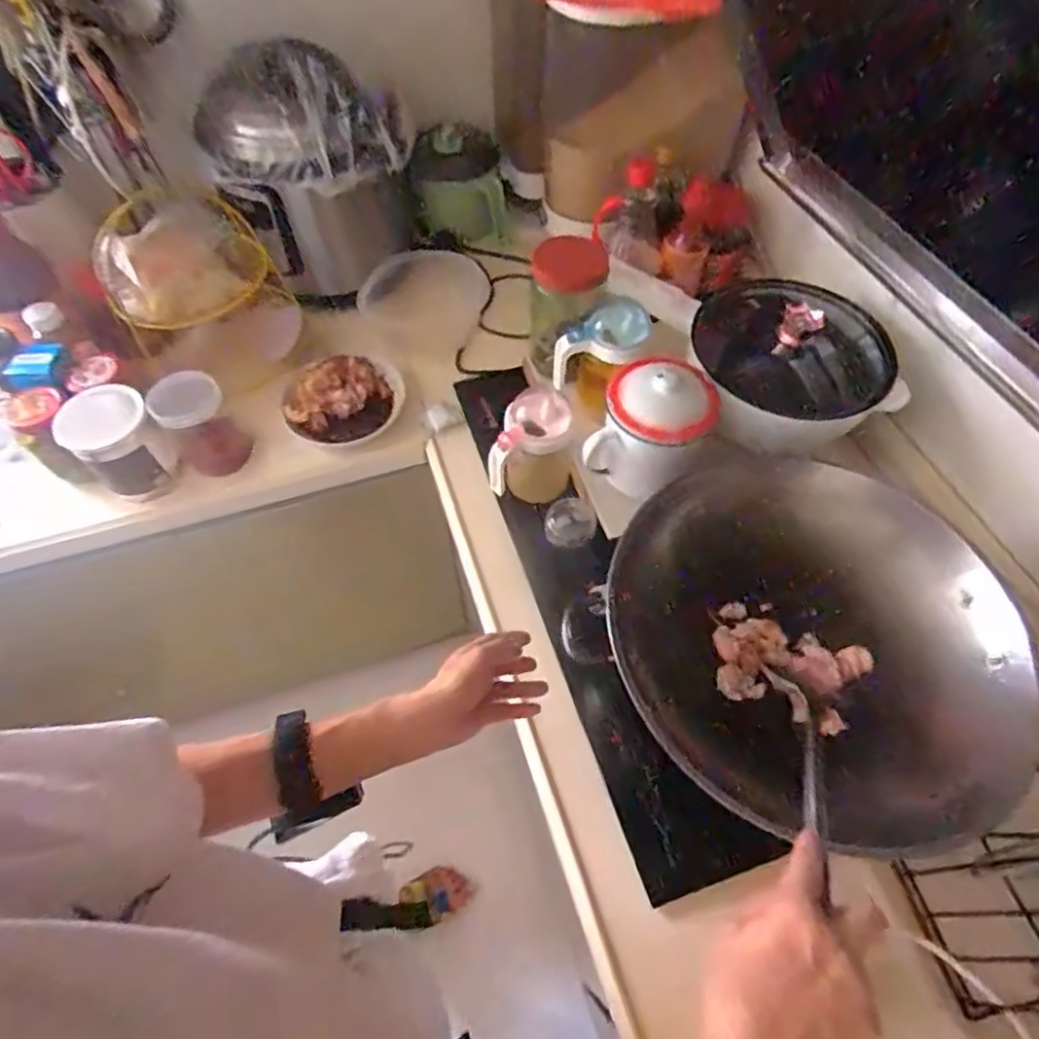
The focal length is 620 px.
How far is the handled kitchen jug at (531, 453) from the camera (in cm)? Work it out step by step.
Endpoints: (532, 386), (533, 505)
Physical size ~ 14.2 cm
Size in pixels = sqrt((533 - 532)**2 + (505 - 386)**2) = 119 px
Depth = focal length * physical size / size in pixels = 620 * 14.2 / 119 = 74.0 cm
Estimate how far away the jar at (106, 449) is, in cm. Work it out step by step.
Endpoints: (70, 397), (171, 487)
Physical size ~ 16.5 cm
Size in pixels = sqrt((171 - 70)**2 + (487 - 397)**2) = 135 px
Depth = focal length * physical size / size in pixels = 620 * 16.5 / 135 = 75.8 cm
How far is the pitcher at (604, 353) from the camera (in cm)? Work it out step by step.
Endpoints: (626, 297), (562, 391)
Physical size ~ 14.0 cm
Size in pixels = sqrt((626 - 562)**2 + (391 - 297)**2) = 114 px
Depth = focal length * physical size / size in pixels = 620 * 14.0 / 114 = 76.1 cm
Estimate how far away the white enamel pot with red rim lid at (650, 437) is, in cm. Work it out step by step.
Endpoints: (693, 365), (608, 483)
Physical size ~ 16.6 cm
Size in pixels = sqrt((693 - 608)**2 + (483 - 365)**2) = 145 px
Depth = focal length * physical size / size in pixels = 620 * 16.6 / 145 = 71.0 cm
